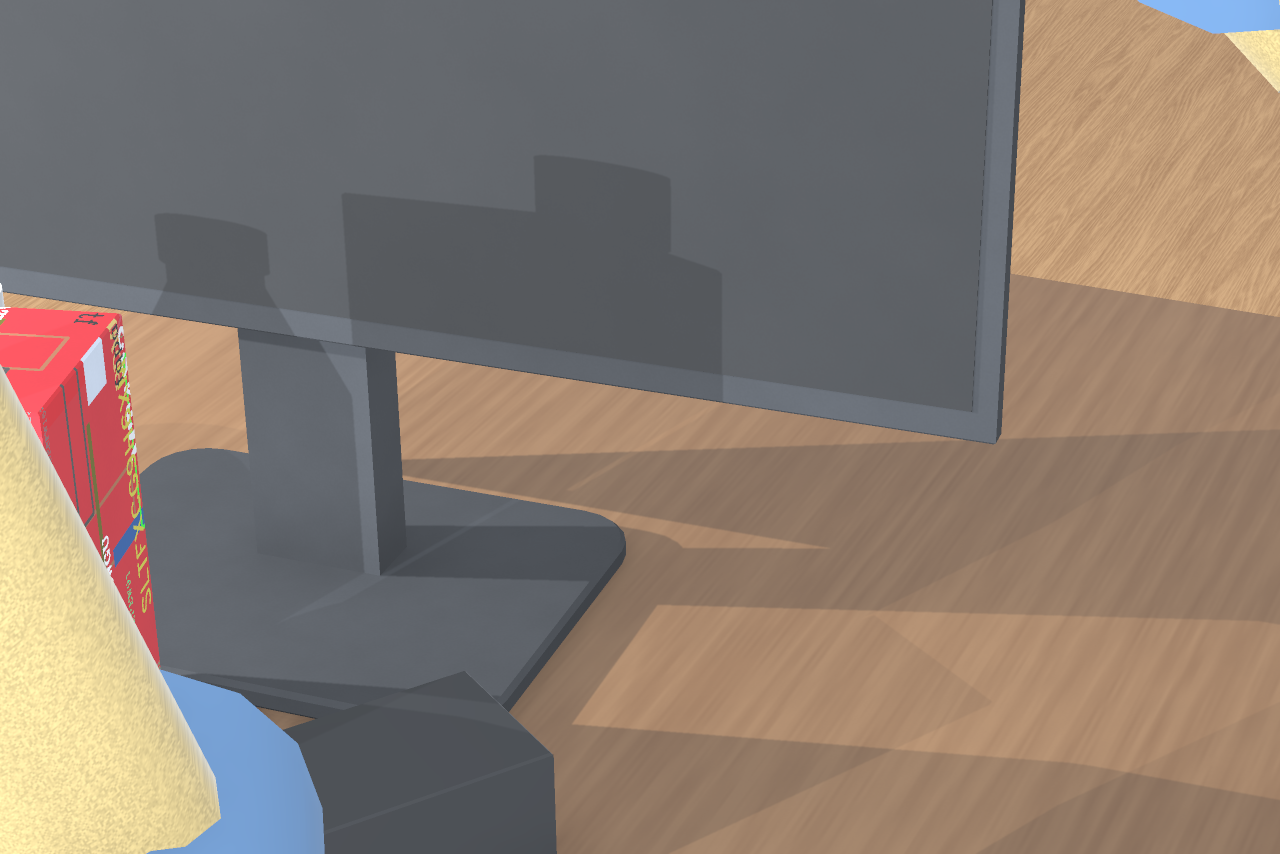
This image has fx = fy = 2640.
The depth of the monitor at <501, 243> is 95.2 cm.
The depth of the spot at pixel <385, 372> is 102.6 cm.
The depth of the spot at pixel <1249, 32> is 65.6 cm.
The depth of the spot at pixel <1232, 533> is 109.4 cm.
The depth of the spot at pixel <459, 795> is 83.3 cm.
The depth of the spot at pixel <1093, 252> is 328.7 cm.
